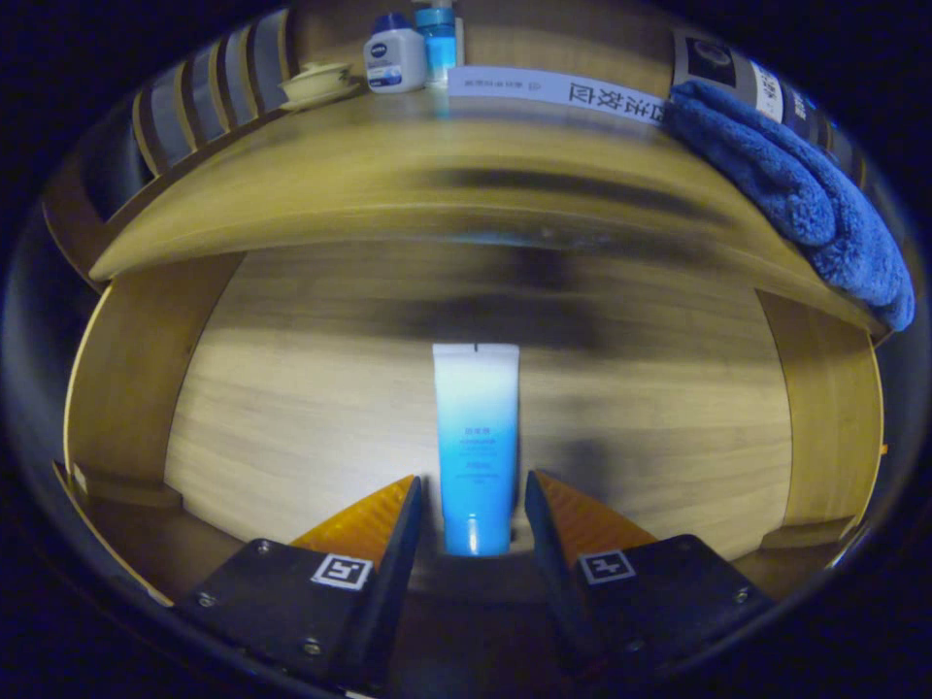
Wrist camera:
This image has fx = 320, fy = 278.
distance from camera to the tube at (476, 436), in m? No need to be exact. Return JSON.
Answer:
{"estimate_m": 0.14}
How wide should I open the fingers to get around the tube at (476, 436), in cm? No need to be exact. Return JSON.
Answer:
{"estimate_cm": 4}
